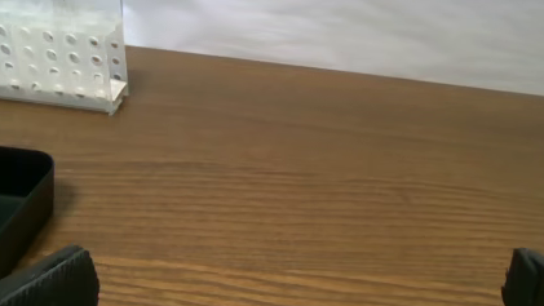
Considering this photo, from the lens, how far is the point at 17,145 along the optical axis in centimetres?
40.3

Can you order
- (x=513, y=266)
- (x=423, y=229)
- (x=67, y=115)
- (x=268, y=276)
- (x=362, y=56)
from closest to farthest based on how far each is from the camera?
1. (x=513, y=266)
2. (x=268, y=276)
3. (x=423, y=229)
4. (x=67, y=115)
5. (x=362, y=56)

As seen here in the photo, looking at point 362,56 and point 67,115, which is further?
point 362,56

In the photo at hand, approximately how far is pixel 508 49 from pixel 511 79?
51mm

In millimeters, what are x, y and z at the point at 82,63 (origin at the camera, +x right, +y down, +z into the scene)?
(-189, -90, 434)

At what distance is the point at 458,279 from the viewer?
1.047 ft

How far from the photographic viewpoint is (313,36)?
0.600 m

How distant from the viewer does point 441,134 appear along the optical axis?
0.499 m

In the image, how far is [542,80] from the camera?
2.027 ft

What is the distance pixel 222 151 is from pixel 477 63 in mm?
419

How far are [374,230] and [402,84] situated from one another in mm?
322

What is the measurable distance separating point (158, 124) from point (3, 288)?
384 millimetres

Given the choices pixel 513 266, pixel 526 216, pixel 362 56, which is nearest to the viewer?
pixel 513 266

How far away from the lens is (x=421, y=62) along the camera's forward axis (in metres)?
0.611

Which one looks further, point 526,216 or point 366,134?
point 366,134

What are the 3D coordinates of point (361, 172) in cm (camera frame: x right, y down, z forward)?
(9.0, 1.9, 42.0)

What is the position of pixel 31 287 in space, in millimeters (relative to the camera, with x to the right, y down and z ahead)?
(-45, 25, 83)

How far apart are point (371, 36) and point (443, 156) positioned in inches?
8.73

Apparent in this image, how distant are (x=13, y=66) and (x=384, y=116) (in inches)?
16.27

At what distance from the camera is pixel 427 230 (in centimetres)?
36.1

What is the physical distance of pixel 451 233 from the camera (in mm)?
360

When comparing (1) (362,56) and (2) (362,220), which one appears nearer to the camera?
(2) (362,220)

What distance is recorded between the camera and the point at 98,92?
0.452 metres
